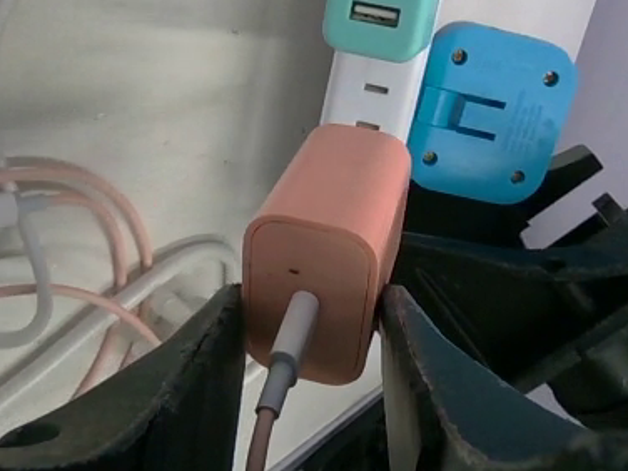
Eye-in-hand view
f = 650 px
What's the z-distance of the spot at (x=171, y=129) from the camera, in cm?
21.7 centimetres
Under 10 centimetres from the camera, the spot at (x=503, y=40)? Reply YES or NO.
NO
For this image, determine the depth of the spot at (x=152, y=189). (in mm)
222 millimetres
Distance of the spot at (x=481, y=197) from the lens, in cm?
25.3 centimetres
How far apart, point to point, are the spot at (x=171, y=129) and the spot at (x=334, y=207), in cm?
10.5 centimetres
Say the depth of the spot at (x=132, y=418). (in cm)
8.3 centimetres
